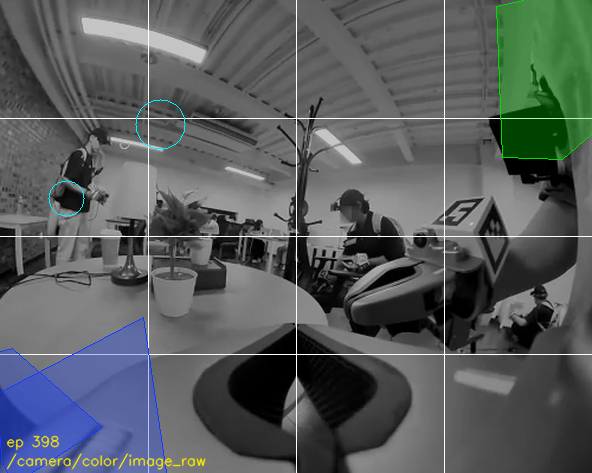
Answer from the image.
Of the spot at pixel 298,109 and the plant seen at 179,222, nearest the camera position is the plant seen at 179,222.
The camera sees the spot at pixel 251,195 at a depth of 18.9 ft.
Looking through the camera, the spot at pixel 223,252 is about 8.8 ft away.
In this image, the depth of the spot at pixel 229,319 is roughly 1.4 ft.
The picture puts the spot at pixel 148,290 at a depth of 1.5 ft.
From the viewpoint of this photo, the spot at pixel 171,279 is 1.2 ft away.
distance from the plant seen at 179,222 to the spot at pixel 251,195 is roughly 18.7 ft
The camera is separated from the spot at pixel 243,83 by 6.8 ft.
